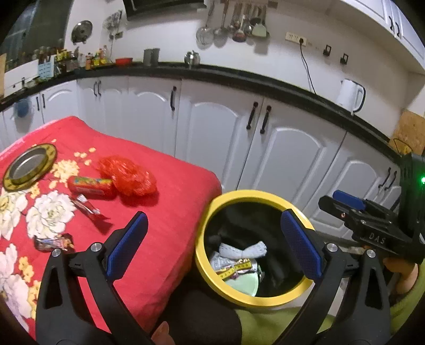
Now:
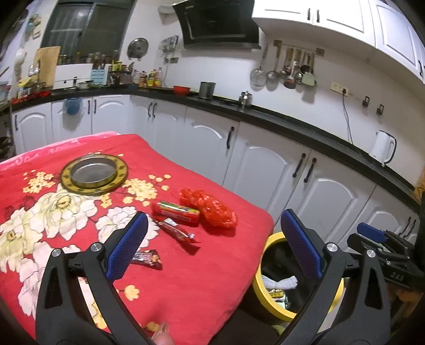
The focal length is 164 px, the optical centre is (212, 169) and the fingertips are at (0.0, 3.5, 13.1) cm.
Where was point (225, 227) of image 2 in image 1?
[140, 195]
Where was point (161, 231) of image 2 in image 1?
[78, 211]
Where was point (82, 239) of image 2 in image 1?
[17, 236]
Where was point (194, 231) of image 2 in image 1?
[108, 205]
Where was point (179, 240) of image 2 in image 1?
[91, 219]
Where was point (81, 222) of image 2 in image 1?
[16, 218]
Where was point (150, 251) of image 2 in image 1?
[62, 236]
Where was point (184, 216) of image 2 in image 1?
[97, 189]
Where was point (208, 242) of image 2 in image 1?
[122, 216]
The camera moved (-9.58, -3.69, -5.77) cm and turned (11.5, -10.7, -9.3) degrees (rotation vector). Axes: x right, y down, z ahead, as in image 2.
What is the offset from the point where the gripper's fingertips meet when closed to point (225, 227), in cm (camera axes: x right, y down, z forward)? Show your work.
In image 1: (140, 195)
Lens distortion: too large to triangulate
Depth ≈ 28.4 cm
Right of the camera ≈ 2.3 cm
Down from the camera ≈ 10.6 cm
From the fingertips = (right, down, depth) - fingertips = (2.3, 10.6, 28.4) - (0.0, 3.5, 13.1) = (2.3, 7.1, 15.3) cm
Would closing now pinch that exact spot? no
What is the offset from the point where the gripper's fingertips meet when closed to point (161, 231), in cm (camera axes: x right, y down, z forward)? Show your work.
In image 1: (78, 211)
Lens distortion: too large to triangulate
Depth ≈ 26.6 cm
Right of the camera ≈ -9.0 cm
Down from the camera ≈ 11.1 cm
From the fingertips = (right, down, depth) - fingertips = (-9.0, 11.1, 26.6) - (0.0, 3.5, 13.1) = (-9.0, 7.6, 13.5) cm
Would closing now pinch that exact spot? no
